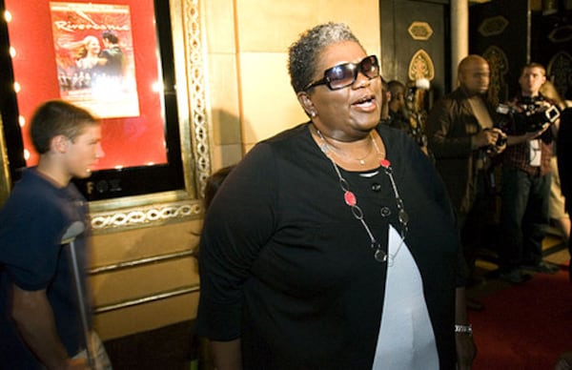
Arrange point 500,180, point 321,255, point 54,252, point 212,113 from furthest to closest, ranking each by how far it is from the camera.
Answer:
point 500,180
point 212,113
point 54,252
point 321,255

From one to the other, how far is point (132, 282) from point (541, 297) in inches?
125

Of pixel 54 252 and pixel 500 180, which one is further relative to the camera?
pixel 500 180

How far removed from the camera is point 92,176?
2967mm

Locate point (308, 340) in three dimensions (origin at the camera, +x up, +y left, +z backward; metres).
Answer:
(-0.43, -0.06, -1.29)

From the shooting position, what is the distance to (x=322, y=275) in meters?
1.24

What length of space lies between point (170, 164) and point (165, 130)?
0.23 m

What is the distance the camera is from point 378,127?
5.21 feet

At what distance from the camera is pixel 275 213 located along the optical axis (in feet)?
4.13

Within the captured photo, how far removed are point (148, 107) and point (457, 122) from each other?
225 centimetres

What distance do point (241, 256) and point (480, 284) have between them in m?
3.42

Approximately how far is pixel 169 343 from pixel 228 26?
2192 mm

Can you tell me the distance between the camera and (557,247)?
16.5 ft

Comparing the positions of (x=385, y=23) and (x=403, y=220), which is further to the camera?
(x=385, y=23)

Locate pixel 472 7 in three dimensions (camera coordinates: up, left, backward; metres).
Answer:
(2.05, -2.14, -5.42)

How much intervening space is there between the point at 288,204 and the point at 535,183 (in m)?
3.66

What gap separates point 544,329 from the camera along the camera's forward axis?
327 cm

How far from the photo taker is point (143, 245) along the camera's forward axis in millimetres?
3156

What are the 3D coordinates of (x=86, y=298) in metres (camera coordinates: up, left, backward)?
(-0.41, 0.72, -1.69)

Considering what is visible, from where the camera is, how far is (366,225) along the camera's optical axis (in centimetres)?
129

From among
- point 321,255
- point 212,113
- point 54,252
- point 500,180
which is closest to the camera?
point 321,255

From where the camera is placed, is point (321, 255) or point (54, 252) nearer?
point (321, 255)

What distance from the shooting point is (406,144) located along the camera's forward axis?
155cm
